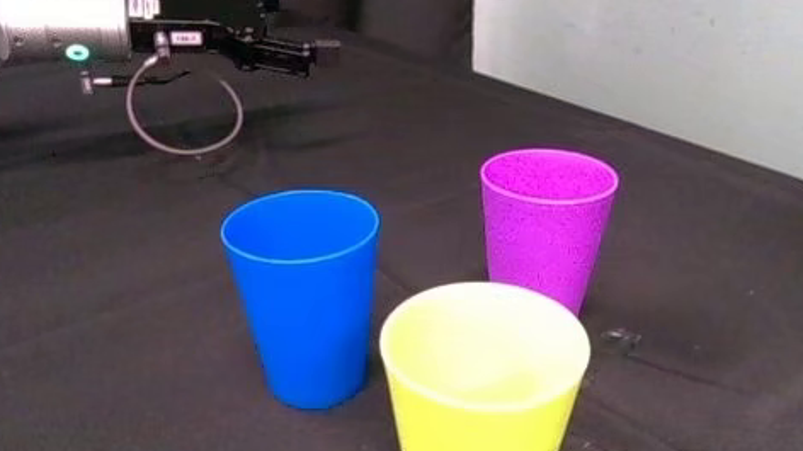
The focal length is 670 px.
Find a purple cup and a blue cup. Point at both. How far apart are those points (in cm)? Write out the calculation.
Purple cup: pixel (555, 239), depth ≈ 29.6 cm
Blue cup: pixel (298, 245), depth ≈ 30.7 cm
Offset across the image ≈ 11.5 cm
Depth offset = 30.7 − 29.6 = 1.1 cm
Distance = √(offset across the image² + depth offset²) = √(11.5² + 1.1²) = 11.6 cm
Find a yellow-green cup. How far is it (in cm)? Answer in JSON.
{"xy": [484, 358], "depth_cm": 23.6}
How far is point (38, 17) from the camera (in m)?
0.438
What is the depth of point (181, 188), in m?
0.496
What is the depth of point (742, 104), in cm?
79.2
